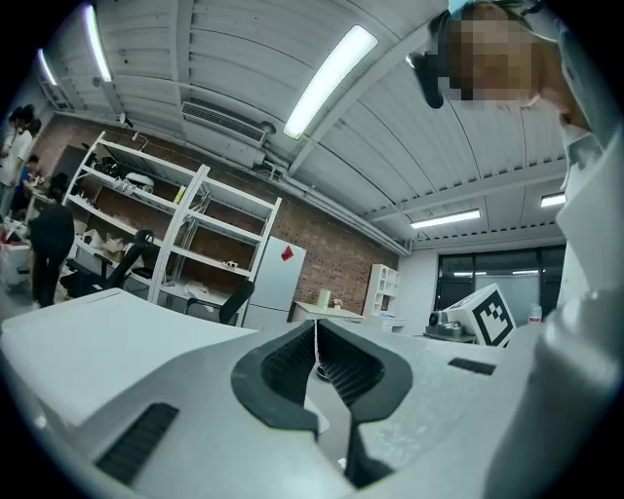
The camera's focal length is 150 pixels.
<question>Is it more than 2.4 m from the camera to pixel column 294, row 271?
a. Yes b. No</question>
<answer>b</answer>
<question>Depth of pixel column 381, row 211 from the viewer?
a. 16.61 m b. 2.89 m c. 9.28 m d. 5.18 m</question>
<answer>b</answer>
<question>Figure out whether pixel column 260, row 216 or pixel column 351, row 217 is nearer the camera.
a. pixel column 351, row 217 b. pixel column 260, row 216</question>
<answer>b</answer>
